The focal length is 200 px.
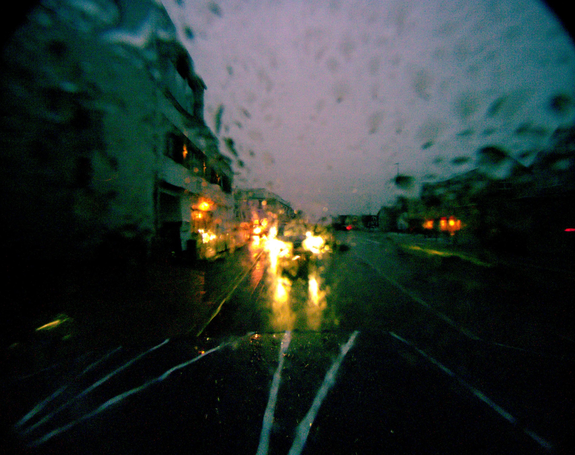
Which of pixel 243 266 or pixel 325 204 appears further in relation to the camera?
pixel 325 204

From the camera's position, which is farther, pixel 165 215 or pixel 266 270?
pixel 165 215

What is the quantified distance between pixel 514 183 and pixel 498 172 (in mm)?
2847

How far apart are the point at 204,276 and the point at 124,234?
3.78 meters

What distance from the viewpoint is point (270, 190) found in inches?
2452

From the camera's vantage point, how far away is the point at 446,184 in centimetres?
4616

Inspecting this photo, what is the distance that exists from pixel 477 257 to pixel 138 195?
13605mm

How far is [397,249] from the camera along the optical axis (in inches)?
502

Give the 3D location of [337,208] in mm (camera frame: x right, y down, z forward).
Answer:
(3270, -1408, 13361)

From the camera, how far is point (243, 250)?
13.7 metres

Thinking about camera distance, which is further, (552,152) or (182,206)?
(182,206)

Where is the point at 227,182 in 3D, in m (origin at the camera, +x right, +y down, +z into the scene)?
(-5.86, -4.49, 19.33)

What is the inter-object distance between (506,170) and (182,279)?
156ft

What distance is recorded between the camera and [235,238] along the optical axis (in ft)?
42.2

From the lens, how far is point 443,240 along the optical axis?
44.8 ft

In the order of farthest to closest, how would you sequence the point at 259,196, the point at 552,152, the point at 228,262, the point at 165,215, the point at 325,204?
the point at 259,196
the point at 325,204
the point at 165,215
the point at 228,262
the point at 552,152

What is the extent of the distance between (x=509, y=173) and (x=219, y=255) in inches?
1801

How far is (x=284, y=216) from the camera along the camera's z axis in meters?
72.1

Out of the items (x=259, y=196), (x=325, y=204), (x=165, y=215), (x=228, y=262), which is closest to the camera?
(x=228, y=262)

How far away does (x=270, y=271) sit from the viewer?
25.4 ft

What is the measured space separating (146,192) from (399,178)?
78.9 feet

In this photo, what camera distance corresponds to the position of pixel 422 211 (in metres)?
49.0

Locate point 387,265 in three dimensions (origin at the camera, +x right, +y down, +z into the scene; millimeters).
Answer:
(3900, 1409, 7935)
